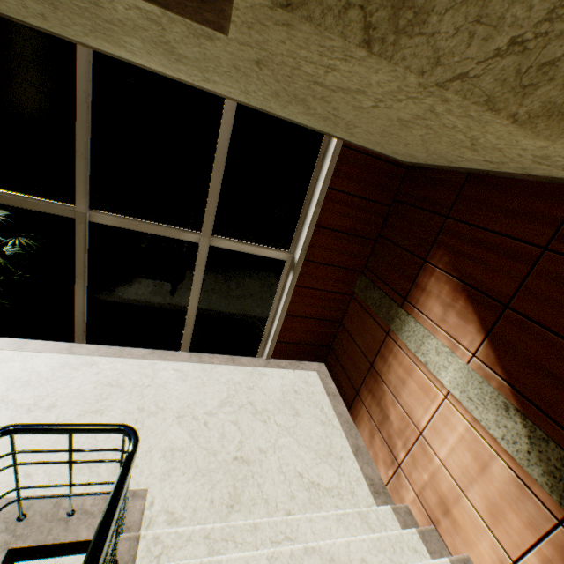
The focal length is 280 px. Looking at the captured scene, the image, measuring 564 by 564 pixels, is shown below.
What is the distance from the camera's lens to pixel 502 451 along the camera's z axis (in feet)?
7.02

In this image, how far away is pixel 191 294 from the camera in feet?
12.9

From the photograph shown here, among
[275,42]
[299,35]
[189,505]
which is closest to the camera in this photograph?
[299,35]

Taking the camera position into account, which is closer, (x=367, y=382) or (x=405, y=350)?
(x=405, y=350)

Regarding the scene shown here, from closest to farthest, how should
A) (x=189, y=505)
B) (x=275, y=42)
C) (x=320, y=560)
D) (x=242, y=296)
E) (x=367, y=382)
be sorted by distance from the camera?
(x=275, y=42) < (x=320, y=560) < (x=189, y=505) < (x=367, y=382) < (x=242, y=296)

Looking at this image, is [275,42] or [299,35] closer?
[299,35]

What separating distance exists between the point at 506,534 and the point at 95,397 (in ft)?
12.7

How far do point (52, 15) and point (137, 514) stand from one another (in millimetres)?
3657

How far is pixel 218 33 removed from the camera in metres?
1.24

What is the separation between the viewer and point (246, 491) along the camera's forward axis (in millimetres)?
2699

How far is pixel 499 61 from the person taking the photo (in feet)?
3.20

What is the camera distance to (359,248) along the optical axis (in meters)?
4.06

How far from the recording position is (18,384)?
9.88 ft

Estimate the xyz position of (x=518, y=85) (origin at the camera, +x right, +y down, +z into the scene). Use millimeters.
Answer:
(886, -734, 1056)

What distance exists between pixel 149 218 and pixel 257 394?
2.66m

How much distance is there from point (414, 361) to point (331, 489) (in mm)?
1599

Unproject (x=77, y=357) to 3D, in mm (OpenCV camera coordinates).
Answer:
(-2569, 949, 3551)

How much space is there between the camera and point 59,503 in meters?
2.23

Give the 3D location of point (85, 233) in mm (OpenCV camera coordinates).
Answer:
(-2303, -572, 3297)

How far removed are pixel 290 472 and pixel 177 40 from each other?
3685 mm

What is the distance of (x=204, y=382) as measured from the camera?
3756mm

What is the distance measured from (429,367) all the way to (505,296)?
97cm

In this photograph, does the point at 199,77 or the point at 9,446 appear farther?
the point at 9,446
